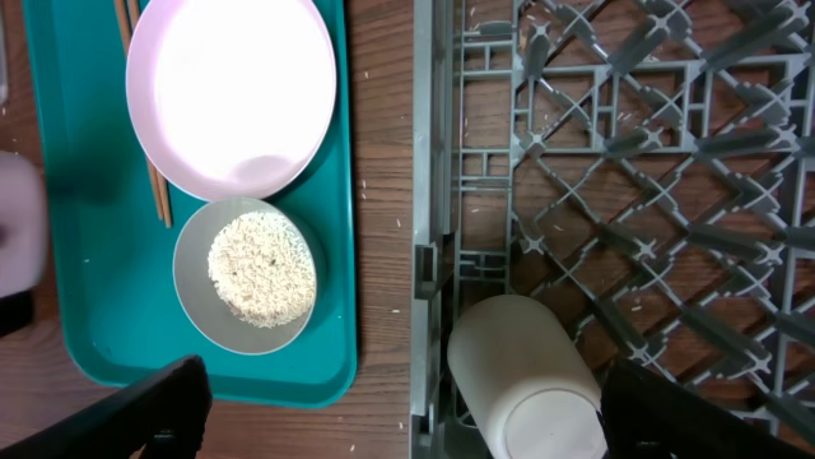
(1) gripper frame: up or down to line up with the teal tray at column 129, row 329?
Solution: Down.
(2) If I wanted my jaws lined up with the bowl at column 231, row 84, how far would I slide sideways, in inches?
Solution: Left 5.6 in.
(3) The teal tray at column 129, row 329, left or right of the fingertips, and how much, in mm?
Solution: Left 266 mm.
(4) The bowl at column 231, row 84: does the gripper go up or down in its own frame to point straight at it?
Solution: Up.
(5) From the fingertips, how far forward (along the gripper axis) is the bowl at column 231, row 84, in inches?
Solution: 11.1 in.
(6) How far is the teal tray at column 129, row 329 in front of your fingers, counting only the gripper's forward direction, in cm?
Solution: 24.4 cm.
